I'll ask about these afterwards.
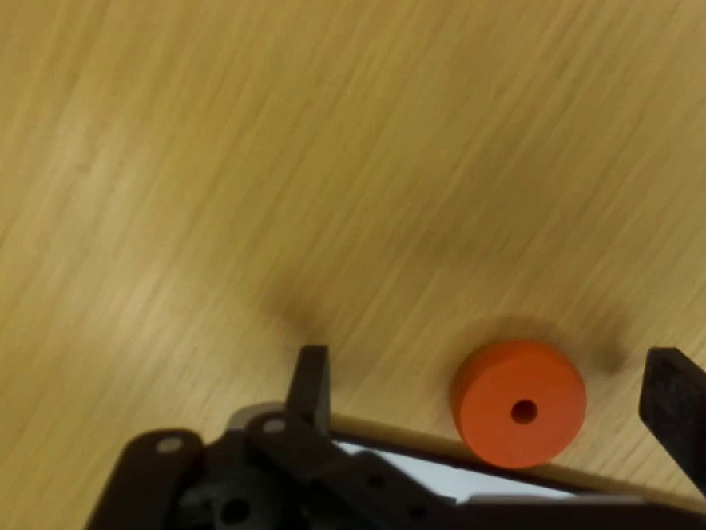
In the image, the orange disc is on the right.
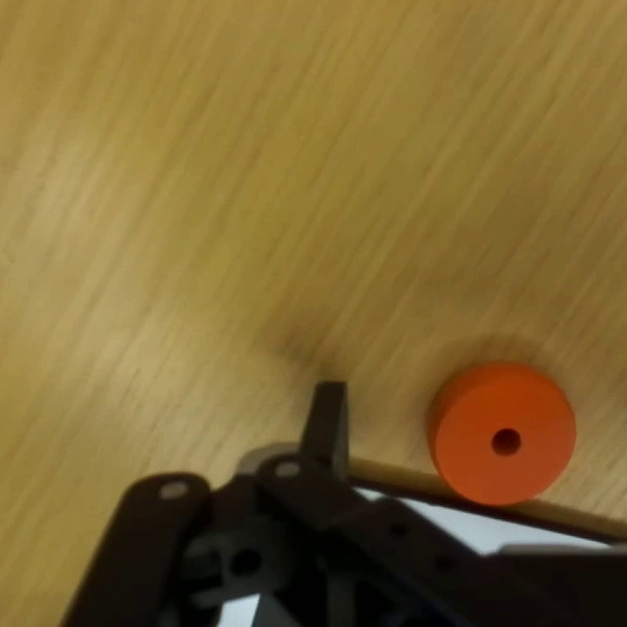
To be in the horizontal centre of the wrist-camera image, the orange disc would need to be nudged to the left.
